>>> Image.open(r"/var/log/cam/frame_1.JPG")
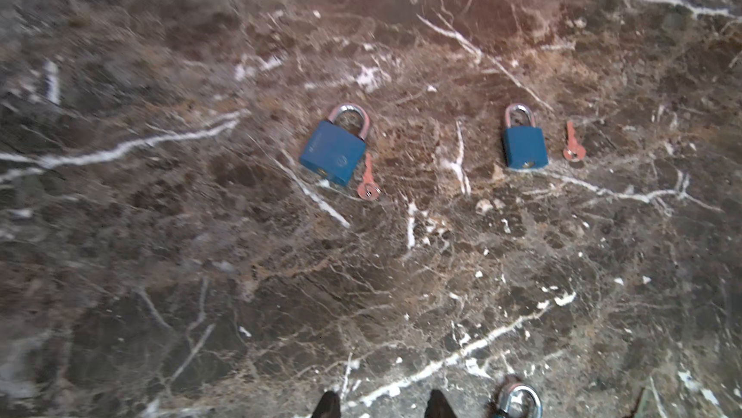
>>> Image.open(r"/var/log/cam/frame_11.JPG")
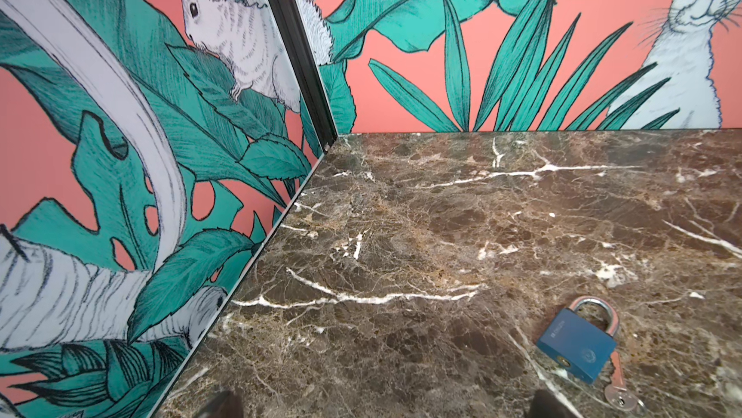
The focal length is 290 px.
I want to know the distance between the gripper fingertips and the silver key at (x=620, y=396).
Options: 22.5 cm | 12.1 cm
22.5 cm
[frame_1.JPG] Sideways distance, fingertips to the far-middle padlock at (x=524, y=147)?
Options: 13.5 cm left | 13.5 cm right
13.5 cm right
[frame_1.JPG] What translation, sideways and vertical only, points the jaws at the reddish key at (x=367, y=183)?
1.1 cm left, 1.6 cm up.
